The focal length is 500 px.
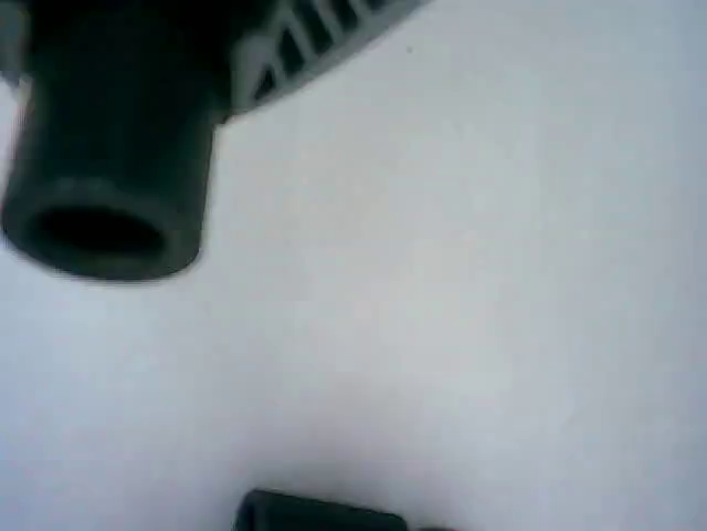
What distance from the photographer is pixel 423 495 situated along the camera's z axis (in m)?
0.213

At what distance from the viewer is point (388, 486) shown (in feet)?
0.711

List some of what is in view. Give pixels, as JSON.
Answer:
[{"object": "black sleeve", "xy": [112, 166]}]

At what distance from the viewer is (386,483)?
217 millimetres
